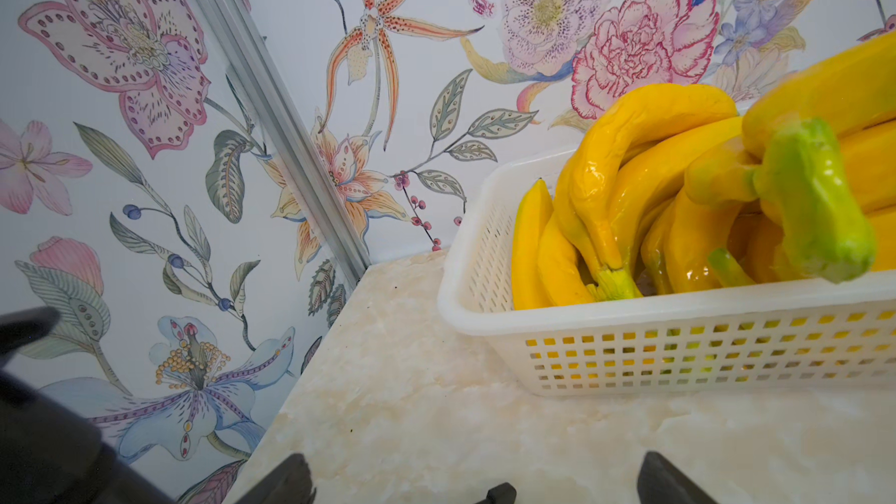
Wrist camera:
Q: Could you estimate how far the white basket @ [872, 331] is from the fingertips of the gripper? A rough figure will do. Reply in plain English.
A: The distance separating the white basket @ [872, 331] from the fingertips is 193 mm.
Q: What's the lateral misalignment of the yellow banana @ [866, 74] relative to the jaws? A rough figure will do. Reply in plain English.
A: The sideways correction needed to align the end effector with the yellow banana @ [866, 74] is 161 mm right.
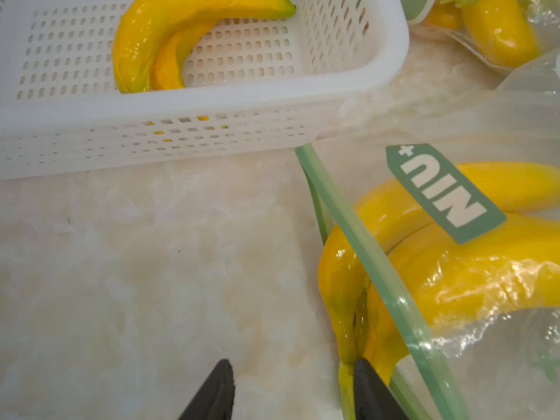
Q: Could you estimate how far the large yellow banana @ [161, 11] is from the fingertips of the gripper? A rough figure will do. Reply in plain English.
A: The distance separating the large yellow banana @ [161, 11] from the fingertips is 239 mm.
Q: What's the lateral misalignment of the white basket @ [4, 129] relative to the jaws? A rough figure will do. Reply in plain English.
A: The sideways correction needed to align the end effector with the white basket @ [4, 129] is 131 mm left.
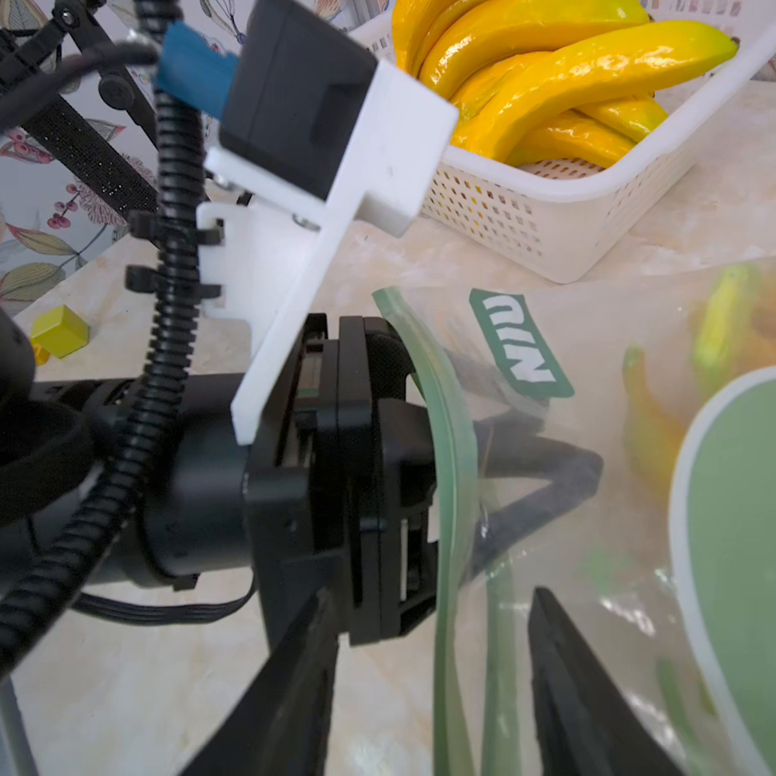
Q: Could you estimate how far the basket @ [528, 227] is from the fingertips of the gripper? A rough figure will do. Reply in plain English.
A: The distance separating the basket @ [528, 227] from the fingertips is 242 mm.
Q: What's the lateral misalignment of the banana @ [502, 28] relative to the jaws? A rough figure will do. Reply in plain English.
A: The sideways correction needed to align the end effector with the banana @ [502, 28] is 47 mm right.
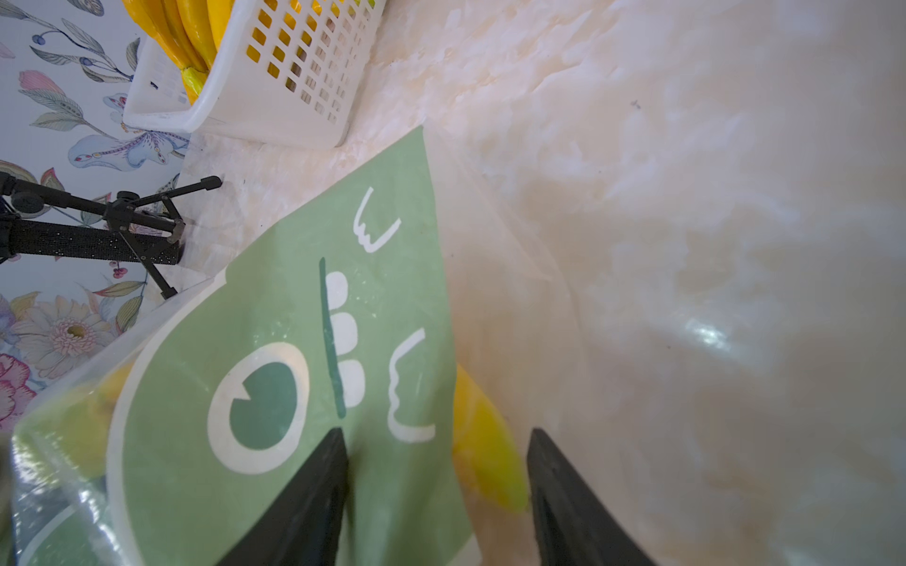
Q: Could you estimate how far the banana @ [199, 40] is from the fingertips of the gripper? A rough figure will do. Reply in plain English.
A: The distance separating the banana @ [199, 40] from the fingertips is 423 mm.
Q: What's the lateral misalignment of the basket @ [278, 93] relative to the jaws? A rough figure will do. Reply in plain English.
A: The sideways correction needed to align the end effector with the basket @ [278, 93] is 110 mm left.
